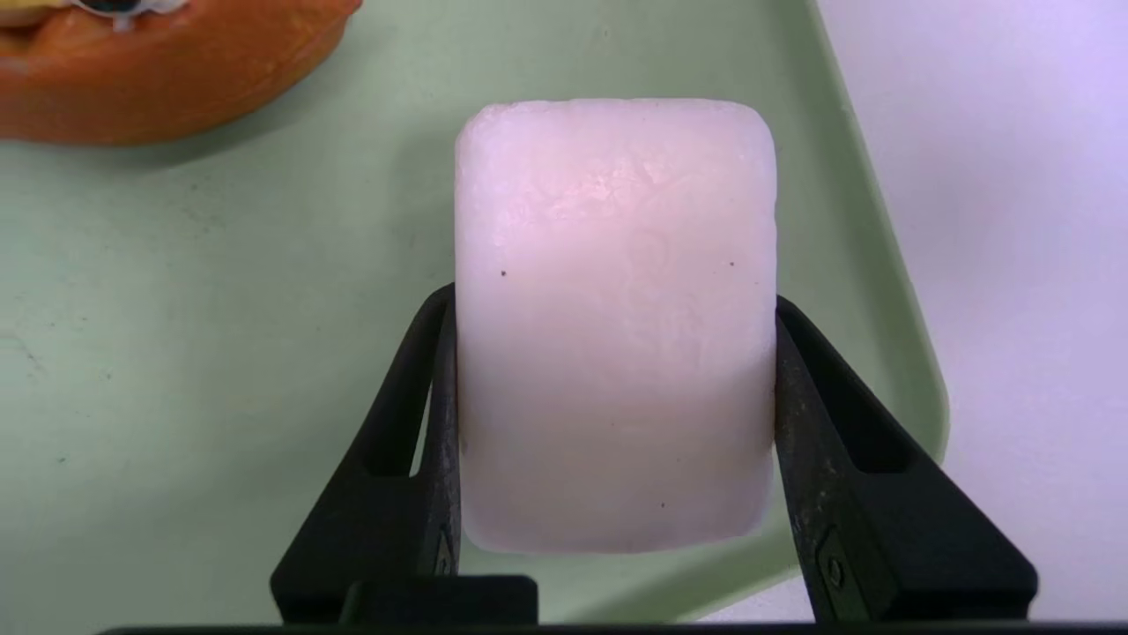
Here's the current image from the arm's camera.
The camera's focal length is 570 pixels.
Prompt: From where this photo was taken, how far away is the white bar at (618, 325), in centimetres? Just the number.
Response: 10.8

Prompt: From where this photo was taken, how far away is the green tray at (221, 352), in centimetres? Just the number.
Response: 14.6

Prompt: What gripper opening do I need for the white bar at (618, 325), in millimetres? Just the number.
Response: 63

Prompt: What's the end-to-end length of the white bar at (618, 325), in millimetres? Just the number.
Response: 89

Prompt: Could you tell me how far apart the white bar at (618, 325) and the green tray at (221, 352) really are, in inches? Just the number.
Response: 4.2

